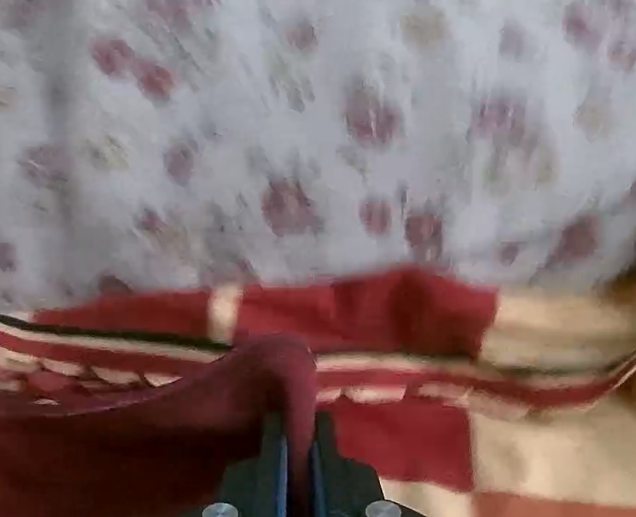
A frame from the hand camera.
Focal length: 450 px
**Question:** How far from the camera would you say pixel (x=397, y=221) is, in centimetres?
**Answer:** 21.4

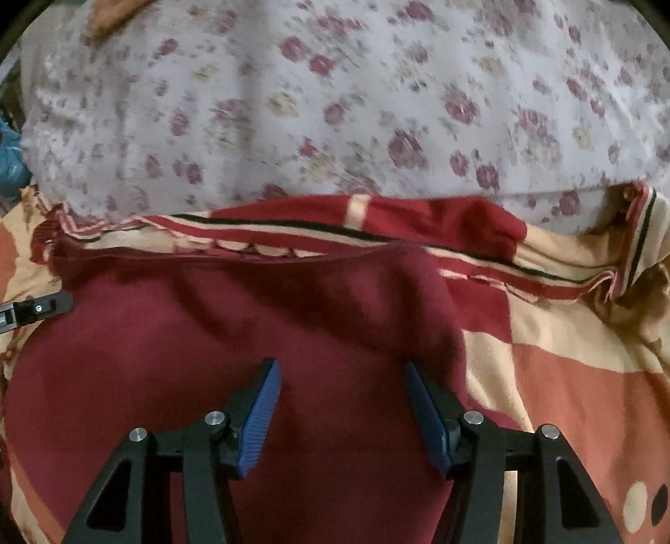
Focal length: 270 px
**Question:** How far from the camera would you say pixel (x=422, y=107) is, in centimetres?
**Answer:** 17.4

